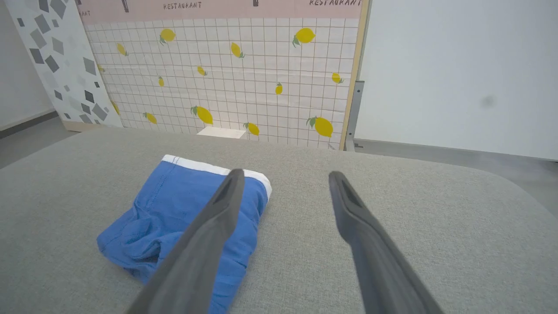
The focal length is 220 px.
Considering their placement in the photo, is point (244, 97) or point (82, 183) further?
point (244, 97)

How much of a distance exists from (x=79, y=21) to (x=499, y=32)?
1.81 meters

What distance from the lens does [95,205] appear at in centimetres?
31.7

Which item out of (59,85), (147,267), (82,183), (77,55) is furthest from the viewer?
(59,85)

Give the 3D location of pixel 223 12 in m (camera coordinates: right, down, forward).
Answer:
(-0.216, -0.550, 0.810)

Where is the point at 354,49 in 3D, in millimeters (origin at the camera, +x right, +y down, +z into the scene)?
(268, -383, 770)

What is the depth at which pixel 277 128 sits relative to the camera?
1007 millimetres

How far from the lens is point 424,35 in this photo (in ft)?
2.78

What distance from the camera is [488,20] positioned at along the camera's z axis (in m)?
0.77

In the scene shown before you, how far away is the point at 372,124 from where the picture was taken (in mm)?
1083

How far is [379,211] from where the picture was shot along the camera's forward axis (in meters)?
0.31

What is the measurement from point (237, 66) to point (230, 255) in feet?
2.80

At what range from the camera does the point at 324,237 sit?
269 mm

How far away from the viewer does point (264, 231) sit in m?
0.28

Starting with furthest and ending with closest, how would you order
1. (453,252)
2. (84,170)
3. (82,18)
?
(82,18)
(84,170)
(453,252)

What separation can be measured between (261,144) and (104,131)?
1.446ft

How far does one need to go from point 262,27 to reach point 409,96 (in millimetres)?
711

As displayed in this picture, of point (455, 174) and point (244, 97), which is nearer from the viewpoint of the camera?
point (455, 174)

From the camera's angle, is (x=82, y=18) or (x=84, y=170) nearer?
(x=84, y=170)

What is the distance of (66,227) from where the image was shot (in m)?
0.28

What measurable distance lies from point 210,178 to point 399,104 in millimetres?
1008

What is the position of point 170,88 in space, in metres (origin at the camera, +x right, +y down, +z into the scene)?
(-0.530, -0.331, 1.036)

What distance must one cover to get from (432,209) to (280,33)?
2.492 ft
